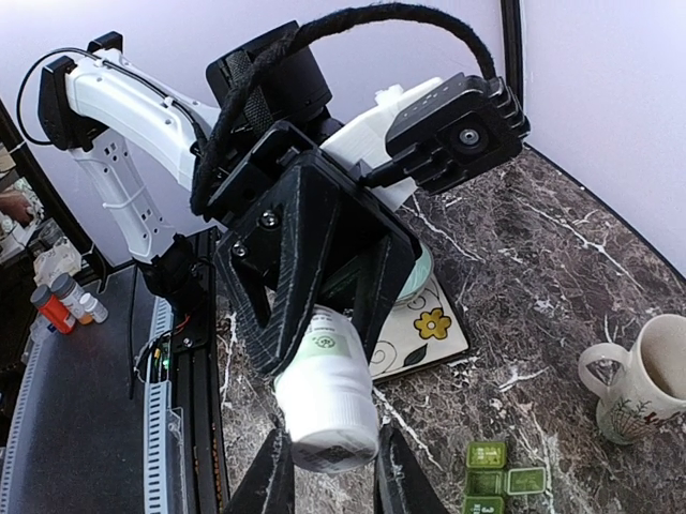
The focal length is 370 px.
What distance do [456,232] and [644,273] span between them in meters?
0.323

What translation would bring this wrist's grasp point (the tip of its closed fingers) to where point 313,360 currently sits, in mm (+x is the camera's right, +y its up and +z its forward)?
(-6, 23, 6)

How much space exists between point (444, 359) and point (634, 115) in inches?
19.39

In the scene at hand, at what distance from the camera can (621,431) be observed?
0.873 feet

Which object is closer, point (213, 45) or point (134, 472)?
point (134, 472)

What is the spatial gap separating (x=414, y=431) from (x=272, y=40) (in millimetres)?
395

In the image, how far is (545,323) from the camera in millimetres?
423

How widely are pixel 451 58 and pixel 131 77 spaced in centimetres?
61.6

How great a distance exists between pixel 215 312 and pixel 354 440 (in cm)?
53.6

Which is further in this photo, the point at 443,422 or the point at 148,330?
the point at 148,330

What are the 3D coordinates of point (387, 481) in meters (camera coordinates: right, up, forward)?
(0.012, -0.049, 0.069)

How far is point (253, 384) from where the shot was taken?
1.533 feet

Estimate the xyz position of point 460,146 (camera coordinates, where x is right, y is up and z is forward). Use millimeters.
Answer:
(49, 43, 131)

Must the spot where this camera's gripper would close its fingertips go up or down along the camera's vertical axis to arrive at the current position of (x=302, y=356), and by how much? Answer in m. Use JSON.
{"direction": "up", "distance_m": 0.024}

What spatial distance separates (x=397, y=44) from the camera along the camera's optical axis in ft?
2.001

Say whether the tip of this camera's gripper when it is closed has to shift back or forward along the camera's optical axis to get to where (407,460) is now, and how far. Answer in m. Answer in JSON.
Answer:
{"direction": "back", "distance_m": 0.019}

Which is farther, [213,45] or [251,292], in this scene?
[213,45]

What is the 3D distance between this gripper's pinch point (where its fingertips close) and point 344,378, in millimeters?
20

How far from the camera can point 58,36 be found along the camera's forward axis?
0.426 metres

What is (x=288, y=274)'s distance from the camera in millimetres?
122

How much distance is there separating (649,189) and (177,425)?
80.6cm

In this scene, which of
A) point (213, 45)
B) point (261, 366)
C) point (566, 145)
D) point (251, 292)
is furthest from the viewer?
point (566, 145)

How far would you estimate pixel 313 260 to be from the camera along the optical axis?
12.6 cm

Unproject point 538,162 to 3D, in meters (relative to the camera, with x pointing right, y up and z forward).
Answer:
(0.430, 0.200, 0.669)

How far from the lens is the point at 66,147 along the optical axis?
0.320 meters

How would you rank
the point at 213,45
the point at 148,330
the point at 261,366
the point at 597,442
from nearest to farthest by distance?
the point at 261,366, the point at 597,442, the point at 213,45, the point at 148,330

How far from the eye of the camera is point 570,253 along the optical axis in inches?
19.25
